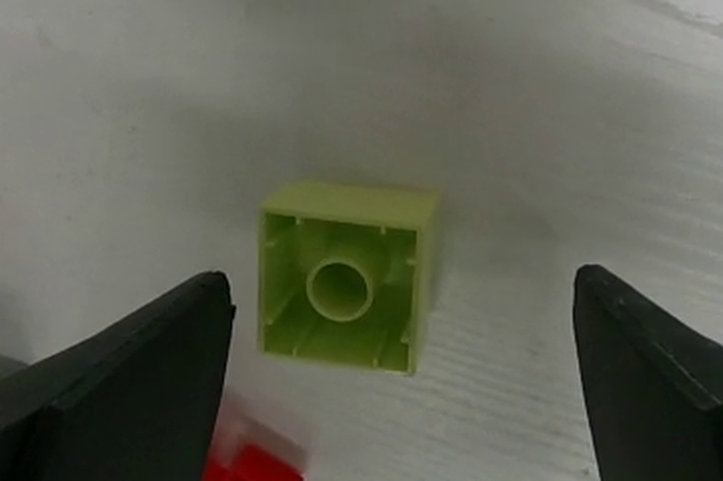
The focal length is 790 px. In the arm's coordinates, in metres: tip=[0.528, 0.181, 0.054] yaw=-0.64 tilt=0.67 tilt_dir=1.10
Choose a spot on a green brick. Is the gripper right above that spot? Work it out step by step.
Green brick: at (347, 249)
Spot straight below the gripper: (402, 282)
Gap right in the image ≈ -0.010 m
Gap up in the image ≈ 0.006 m
Image right, in the arm's axes = (cos(yaw), sin(yaw)) = (cos(-0.64), sin(-0.64)) = (0.802, -0.597)
Image up, in the arm's axes = (-sin(yaw), cos(yaw)) = (0.597, 0.802)
Move = gap right × image right + gap up × image up = -0.010 × (0.802, -0.597) + 0.006 × (0.597, 0.802) = (-0.004, 0.011) m
Goal = tip + move = (0.528, 0.181) + (-0.004, 0.011) = (0.524, 0.192) m
Distance to move = √((-0.004)² + 0.011²) = 0.012 m
Lined up (within 0.02 m)? 0.012 < 0.02, so yes
